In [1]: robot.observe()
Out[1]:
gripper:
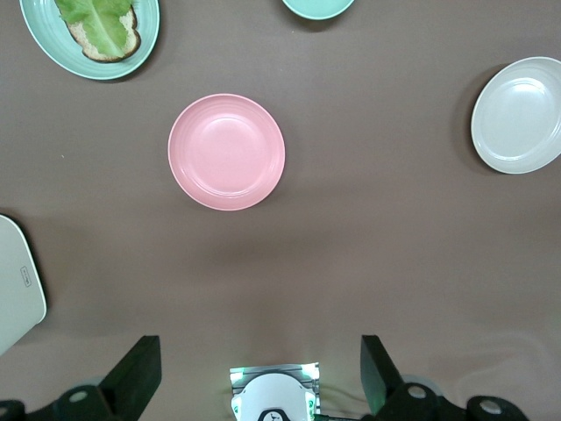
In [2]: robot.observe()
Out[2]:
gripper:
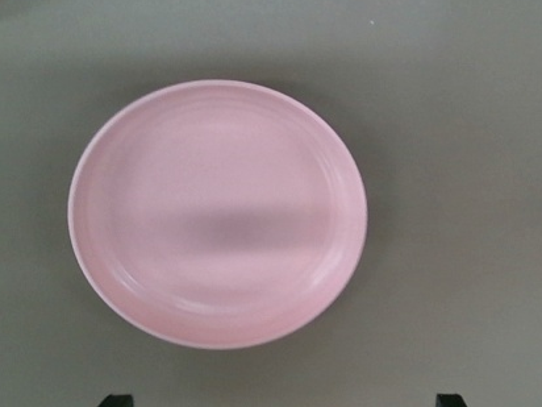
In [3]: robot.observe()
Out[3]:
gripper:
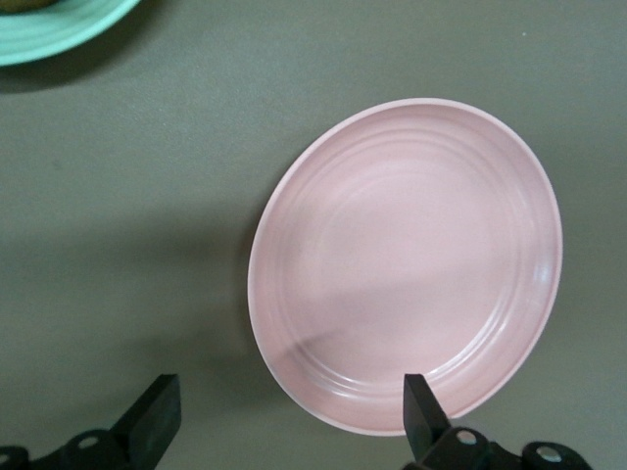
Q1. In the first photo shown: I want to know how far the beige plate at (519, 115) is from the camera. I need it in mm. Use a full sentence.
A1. The camera depth at the beige plate at (519, 115) is 599 mm.

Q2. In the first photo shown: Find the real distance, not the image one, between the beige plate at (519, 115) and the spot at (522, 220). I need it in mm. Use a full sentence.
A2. The Euclidean distance from the beige plate at (519, 115) to the spot at (522, 220) measures 208 mm.

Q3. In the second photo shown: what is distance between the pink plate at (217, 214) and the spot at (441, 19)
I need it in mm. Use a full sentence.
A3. The segment joining the pink plate at (217, 214) and the spot at (441, 19) has a length of 203 mm.

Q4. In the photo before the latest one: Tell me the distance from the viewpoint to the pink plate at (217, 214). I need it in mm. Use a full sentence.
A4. Seen from the camera, the pink plate at (217, 214) lies at a depth of 371 mm.

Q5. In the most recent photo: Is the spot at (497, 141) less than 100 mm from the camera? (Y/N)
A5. N

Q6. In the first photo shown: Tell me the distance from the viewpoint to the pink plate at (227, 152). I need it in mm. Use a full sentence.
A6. From the lens, the pink plate at (227, 152) is about 600 mm away.

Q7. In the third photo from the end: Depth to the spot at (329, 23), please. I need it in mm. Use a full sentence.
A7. The depth of the spot at (329, 23) is 549 mm.

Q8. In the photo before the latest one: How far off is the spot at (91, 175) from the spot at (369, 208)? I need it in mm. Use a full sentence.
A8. Going straight from the spot at (369, 208) to the spot at (91, 175) covers 194 mm.

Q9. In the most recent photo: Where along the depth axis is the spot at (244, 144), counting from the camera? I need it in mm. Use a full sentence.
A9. Measured from the camera, the spot at (244, 144) is 204 mm away.

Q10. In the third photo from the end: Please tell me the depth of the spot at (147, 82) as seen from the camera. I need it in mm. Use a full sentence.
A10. The spot at (147, 82) appears at a camera distance of 561 mm.

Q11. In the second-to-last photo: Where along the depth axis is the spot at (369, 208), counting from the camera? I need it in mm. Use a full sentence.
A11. In camera coordinates, the spot at (369, 208) has a depth of 380 mm.

